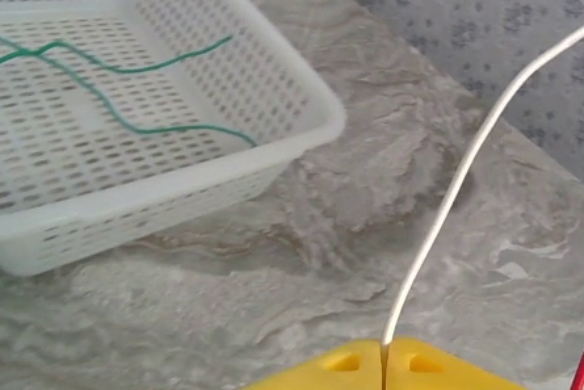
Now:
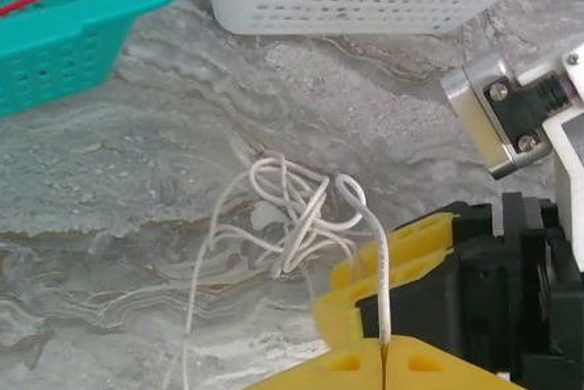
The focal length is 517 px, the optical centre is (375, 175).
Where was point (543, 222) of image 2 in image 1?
moved
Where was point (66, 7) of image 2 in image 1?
out of view
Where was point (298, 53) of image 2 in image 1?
[108, 268]
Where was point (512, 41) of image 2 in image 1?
[325, 177]
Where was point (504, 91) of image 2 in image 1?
moved
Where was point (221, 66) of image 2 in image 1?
[17, 317]
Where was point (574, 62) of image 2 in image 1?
moved
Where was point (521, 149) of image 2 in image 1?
moved
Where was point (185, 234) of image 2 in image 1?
out of view
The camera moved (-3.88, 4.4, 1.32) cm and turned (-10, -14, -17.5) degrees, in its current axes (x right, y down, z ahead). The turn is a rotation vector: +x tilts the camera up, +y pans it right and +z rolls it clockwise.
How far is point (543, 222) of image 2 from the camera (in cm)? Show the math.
In image 1: it moved, so can't triangulate
Depth by eye ~ 19.6 cm
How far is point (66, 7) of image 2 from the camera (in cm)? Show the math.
In image 1: out of view, so can't triangulate
Depth by eye ~ 20.1 cm
